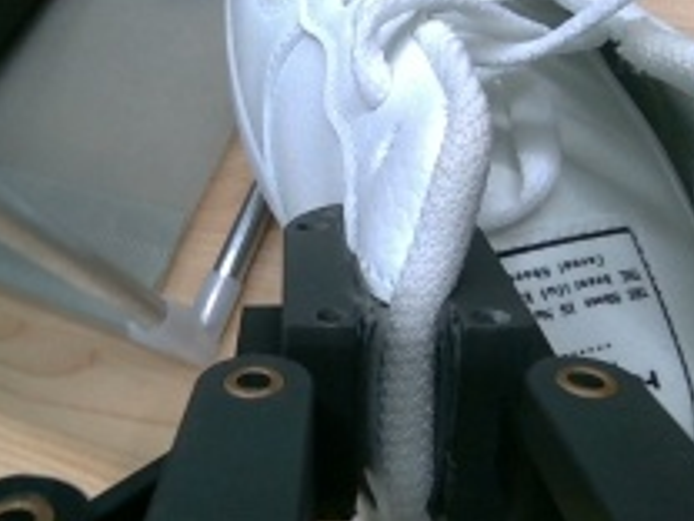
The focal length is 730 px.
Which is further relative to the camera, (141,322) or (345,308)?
(141,322)

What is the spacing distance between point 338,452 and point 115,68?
0.238 m

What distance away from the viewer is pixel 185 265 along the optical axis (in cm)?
23.6

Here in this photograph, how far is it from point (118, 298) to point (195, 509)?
0.128 metres

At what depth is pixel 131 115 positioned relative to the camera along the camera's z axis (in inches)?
10.53

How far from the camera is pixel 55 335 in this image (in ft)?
0.799

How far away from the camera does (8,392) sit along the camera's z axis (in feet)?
0.787

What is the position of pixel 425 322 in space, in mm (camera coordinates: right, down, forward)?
(9, 7, 87)

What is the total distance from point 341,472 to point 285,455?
2.3cm

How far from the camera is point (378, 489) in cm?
8.8

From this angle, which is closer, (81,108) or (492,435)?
(492,435)

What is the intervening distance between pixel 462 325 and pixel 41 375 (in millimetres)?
199

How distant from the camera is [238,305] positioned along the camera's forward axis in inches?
8.98

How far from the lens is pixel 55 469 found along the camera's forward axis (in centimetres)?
22.5

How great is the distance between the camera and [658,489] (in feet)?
0.191

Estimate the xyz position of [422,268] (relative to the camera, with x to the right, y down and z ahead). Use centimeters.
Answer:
(0.9, 0.1, 8.8)

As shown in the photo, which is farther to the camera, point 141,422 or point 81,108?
point 81,108
